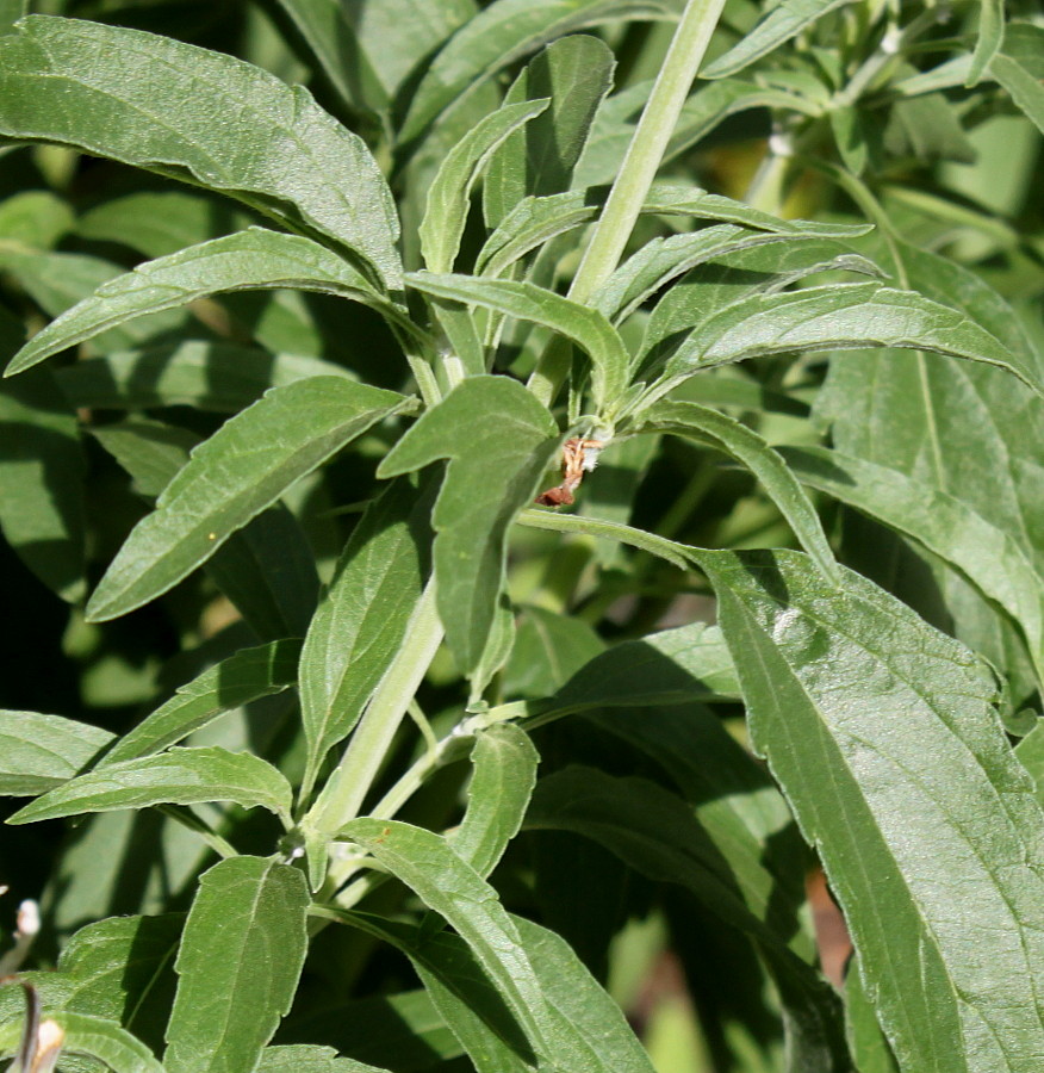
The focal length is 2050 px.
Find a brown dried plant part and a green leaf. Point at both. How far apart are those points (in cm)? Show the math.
Brown dried plant part: pixel (571, 471), depth ≈ 34.5 cm
Green leaf: pixel (200, 283), depth ≈ 33.0 cm
Gap across the image ≈ 6.7 cm
Depth gap = 34.5 − 33.0 = 1.5 cm
Distance = √(gap across the image² + depth gap²) = √(6.7² + 1.5²) = 6.9 cm
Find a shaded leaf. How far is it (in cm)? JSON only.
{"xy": [237, 482], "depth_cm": 32.3}
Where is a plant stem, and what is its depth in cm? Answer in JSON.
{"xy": [379, 721], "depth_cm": 36.8}
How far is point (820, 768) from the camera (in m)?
0.354
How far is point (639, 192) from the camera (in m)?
0.348
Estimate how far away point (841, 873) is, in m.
0.345
